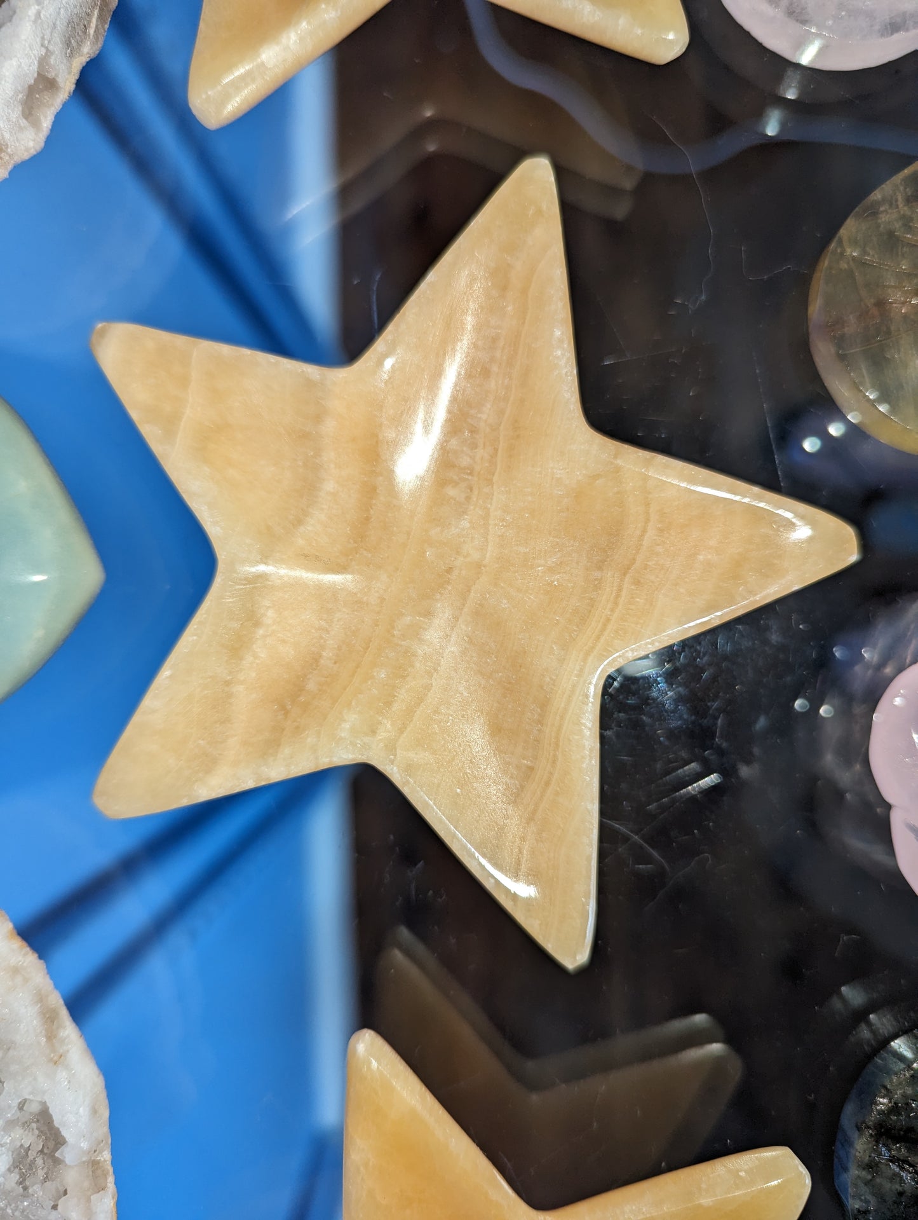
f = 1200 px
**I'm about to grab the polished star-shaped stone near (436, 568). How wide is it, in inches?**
2.4

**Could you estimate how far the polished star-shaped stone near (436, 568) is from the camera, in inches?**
3.8

